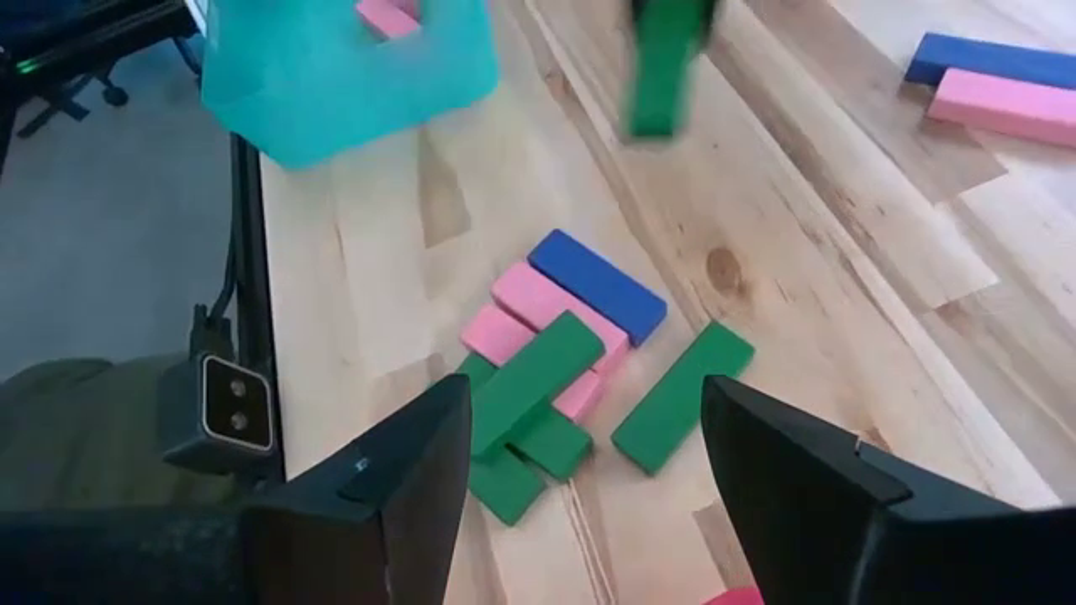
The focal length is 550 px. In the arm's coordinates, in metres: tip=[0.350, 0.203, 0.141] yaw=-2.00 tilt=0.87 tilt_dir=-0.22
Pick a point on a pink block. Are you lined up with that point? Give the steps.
Pink block: at (1026, 110)
Spot straight below the gripper: (658, 502)
Error right in the image ≈ 0.200 m
Error up in the image ≈ 0.180 m
Image right, in the arm's axes = (cos(yaw), sin(yaw)) = (cos(-2.00), sin(-2.00)) = (-0.416, -0.909)
Image up, in the arm's axes = (-sin(yaw), cos(yaw)) = (0.909, -0.416)
Move = error right · image right + error up · image up = 0.200 · (-0.416, -0.909) + 0.180 · (0.909, -0.416) = (0.080, -0.257) m
Target = tip + move = (0.350, 0.203) + (0.080, -0.257) = (0.430, -0.054) m
Length of the move = √(0.080² + (-0.257)²) = 0.269 m
Lined up (within 0.02 m)? 0.269 ≥ 0.02, so no
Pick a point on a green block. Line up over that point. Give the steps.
Green block: at (656, 427)
Spot straight below the gripper: (658, 502)
Error right in the image ≈ 0.002 m
Error up in the image ≈ 0.029 m
Image right, in the arm's axes = (cos(yaw), sin(yaw)) = (cos(-2.00), sin(-2.00)) = (-0.416, -0.909)
Image up, in the arm's axes = (-sin(yaw), cos(yaw)) = (0.909, -0.416)
Move = error right · image right + error up · image up = 0.002 · (-0.416, -0.909) + 0.029 · (0.909, -0.416) = (0.026, -0.014) m
Target = tip + move = (0.350, 0.203) + (0.026, -0.014) = (0.376, 0.189) m
Length of the move = √(0.026² + (-0.014)²) = 0.030 m
Already lined up (within 0.02 m)? 0.030 ≥ 0.02, so no
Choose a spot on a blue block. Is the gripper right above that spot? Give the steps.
Blue block: at (584, 274)
Spot straight below the gripper: (658, 502)
Error right in the image ≈ -0.027 m
Error up in the image ≈ 0.110 m
Image right, in the arm's axes = (cos(yaw), sin(yaw)) = (cos(-2.00), sin(-2.00)) = (-0.416, -0.909)
Image up, in the arm's axes = (-sin(yaw), cos(yaw)) = (0.909, -0.416)
Move = error right · image right + error up · image up = -0.027 · (-0.416, -0.909) + 0.110 · (0.909, -0.416) = (0.111, -0.021) m
Target = tip + move = (0.350, 0.203) + (0.111, -0.021) = (0.461, 0.182) m
Length of the move = √(0.111² + (-0.021)²) = 0.113 m
Lined up (within 0.02 m)? 0.113 ≥ 0.02, so no
